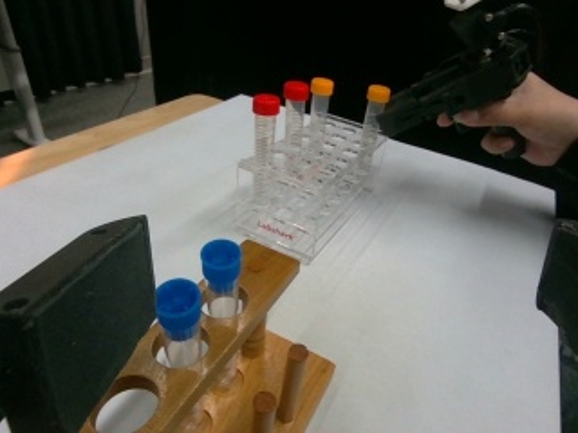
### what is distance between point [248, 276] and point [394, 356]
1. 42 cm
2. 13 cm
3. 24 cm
2

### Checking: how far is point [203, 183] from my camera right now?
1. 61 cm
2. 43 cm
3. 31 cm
2

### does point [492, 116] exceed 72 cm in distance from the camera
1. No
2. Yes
1

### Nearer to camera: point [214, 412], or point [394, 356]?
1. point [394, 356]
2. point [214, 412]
2

